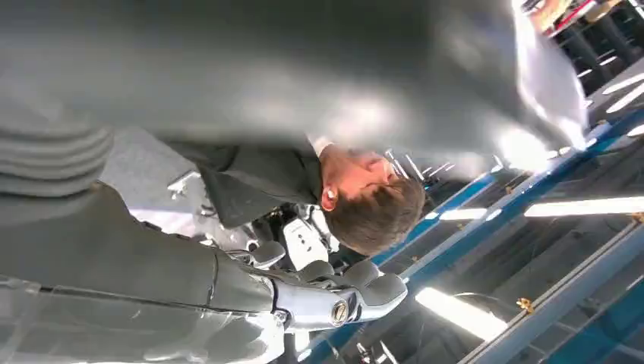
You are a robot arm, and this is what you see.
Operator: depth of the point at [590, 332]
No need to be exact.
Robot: ~6 feet.
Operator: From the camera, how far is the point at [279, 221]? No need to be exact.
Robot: ~7 feet.
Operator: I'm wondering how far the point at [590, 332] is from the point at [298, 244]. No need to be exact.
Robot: ~6 feet.
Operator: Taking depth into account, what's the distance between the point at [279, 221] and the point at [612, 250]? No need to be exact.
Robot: ~7 feet.
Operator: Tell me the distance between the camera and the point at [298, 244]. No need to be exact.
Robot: ~7 feet.
